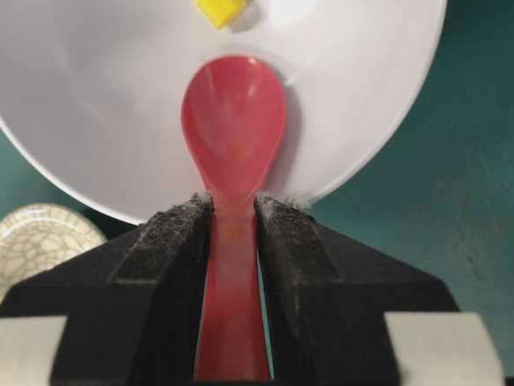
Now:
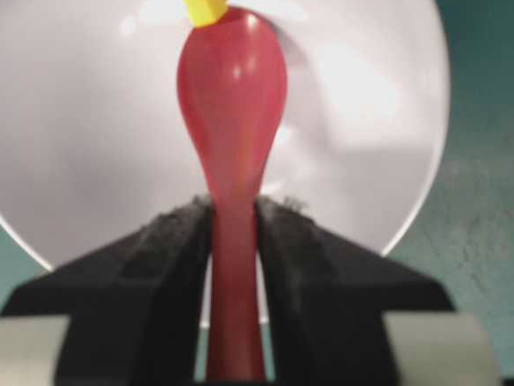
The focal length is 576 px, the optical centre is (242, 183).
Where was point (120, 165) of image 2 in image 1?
[118, 94]
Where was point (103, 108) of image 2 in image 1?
[110, 37]
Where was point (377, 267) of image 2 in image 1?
on the gripper
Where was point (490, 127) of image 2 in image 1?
[480, 93]
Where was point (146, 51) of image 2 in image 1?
out of view
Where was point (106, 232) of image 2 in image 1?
[93, 146]
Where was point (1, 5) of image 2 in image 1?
out of view
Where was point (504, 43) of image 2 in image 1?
[491, 8]
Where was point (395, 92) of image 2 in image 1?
[394, 7]
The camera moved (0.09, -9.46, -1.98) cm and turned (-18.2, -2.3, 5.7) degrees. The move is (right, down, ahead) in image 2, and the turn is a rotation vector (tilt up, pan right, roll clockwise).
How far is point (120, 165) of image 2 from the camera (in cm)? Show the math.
Same point in image 1: (118, 94)
Lens distortion: small
With the camera's turn undone = (118, 94) rotated by (18.2, 2.3, -5.7) degrees = (112, -95)
Disparity in y = -95 - 165 = -260 px
Pixels from centre = -95 - 183 = -278 px
Depth = (focal length * move down - pixels from centre * move ahead) / disparity = (576 * (-9.46) - (-278) * (-1.98)) / (-260) = (-5448.96 - 550.44) / (-260) = -5999.4 / (-260) = 23.1 cm
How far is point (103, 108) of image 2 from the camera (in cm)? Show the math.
Same point in image 1: (110, 37)
Lens distortion: small
With the camera's turn undone = (110, 37) rotated by (18.2, 2.3, -5.7) degrees = (92, -164)
Disparity in y = -164 - 108 = -272 px
Pixels from centre = -164 - 183 = -347 px
Depth = (focal length * move down - pixels from centre * move ahead) / disparity = (576 * (-9.46) - (-347) * (-1.98)) / (-272) = (-5448.96 - 687.06) / (-272) = -6136.02 / (-272) = 22.6 cm
